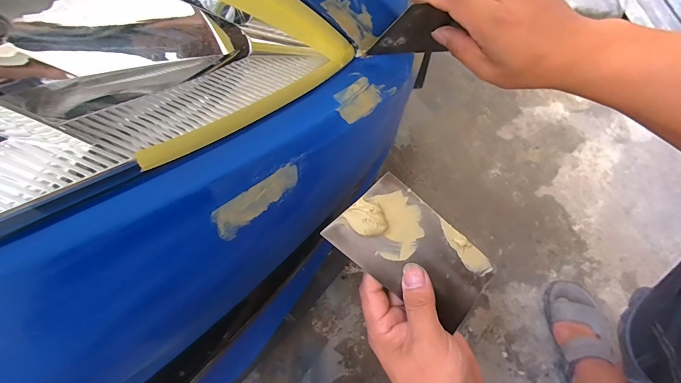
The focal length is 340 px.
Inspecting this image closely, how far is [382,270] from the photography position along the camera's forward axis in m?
0.271

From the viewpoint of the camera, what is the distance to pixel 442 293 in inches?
11.13

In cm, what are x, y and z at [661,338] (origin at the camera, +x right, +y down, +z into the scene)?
(33.5, 15.4, 35.7)

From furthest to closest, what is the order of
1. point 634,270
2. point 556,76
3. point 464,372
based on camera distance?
1. point 634,270
2. point 556,76
3. point 464,372

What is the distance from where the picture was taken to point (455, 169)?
0.854 meters

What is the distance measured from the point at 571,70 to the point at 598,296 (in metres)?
0.656

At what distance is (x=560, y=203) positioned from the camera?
0.823 m

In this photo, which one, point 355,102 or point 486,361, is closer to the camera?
point 355,102

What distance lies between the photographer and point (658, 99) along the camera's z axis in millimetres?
239

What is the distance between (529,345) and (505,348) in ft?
0.159

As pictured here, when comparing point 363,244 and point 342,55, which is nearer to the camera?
point 363,244

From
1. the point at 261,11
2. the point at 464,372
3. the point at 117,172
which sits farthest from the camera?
the point at 464,372

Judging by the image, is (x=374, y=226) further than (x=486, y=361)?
No

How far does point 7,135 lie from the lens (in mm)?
173

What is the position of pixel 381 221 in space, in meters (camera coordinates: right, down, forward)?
(0.032, 0.023, 0.264)

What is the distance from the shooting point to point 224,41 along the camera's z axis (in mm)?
282

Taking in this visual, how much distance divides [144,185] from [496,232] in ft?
2.487

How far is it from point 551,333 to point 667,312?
1.173 ft

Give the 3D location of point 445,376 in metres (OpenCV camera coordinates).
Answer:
(0.070, 0.124, 0.229)

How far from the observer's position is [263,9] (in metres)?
0.206

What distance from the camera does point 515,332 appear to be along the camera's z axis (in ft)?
2.206

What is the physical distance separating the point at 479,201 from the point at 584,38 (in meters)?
0.600

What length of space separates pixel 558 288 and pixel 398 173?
1.365 feet
